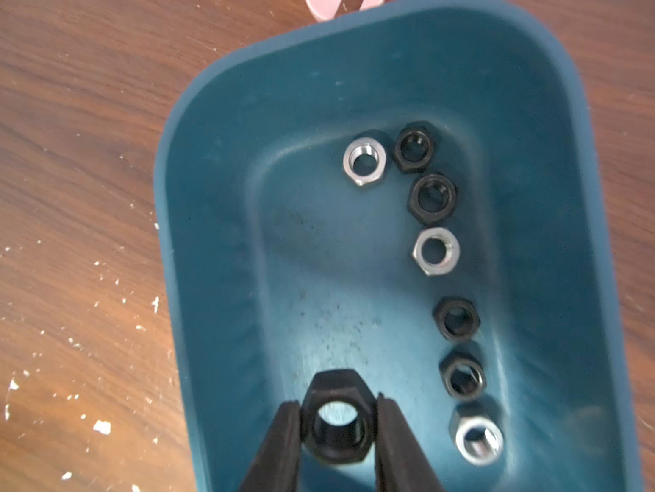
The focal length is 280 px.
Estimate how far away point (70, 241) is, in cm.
20.9
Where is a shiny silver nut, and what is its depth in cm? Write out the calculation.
Position in the image: (364, 145)
Opposite edges: (343, 168), (386, 153)
Apparent size = sqrt((386 - 343)**2 + (168 - 153)**2) = 46 px
Actual size ~ 2.5 cm
Depth = focal length * actual size / apparent size = 280 * 2.5 / 46 = 15.2 cm
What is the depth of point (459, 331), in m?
0.157
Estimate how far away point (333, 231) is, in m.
0.177
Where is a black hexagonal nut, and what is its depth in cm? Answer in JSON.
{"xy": [455, 313], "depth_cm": 16.0}
